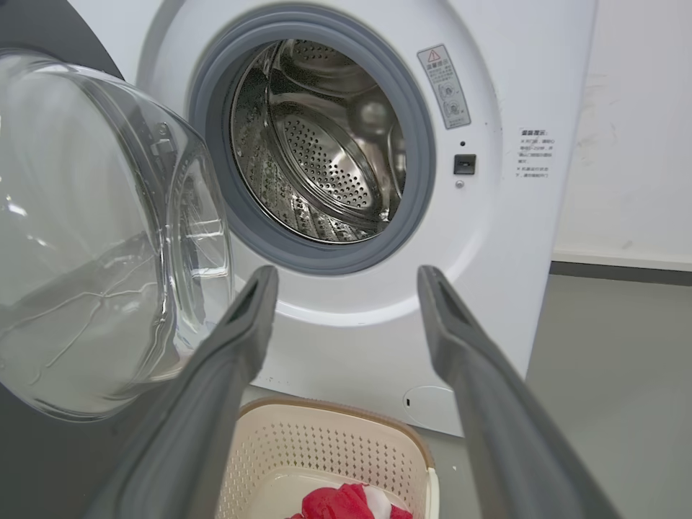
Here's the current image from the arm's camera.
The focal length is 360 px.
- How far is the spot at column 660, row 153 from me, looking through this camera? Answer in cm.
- 78 centimetres
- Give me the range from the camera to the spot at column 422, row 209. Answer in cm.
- 44 centimetres
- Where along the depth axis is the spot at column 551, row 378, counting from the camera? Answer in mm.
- 716 millimetres
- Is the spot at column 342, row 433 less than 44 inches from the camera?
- yes
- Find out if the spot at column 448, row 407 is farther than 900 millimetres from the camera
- no
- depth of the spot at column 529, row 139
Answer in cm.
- 34 centimetres
